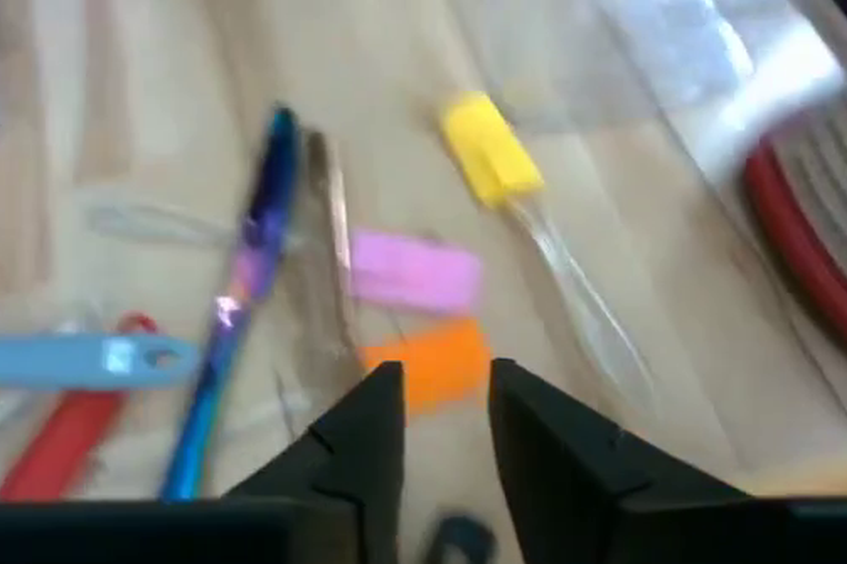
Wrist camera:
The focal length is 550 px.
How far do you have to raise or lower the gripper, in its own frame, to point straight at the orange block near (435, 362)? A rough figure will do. Down by 6 cm.
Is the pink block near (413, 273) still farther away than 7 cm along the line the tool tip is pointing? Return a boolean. True
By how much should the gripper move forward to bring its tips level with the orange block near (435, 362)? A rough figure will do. About 13 cm.
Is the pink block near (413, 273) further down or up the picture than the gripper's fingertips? Up.
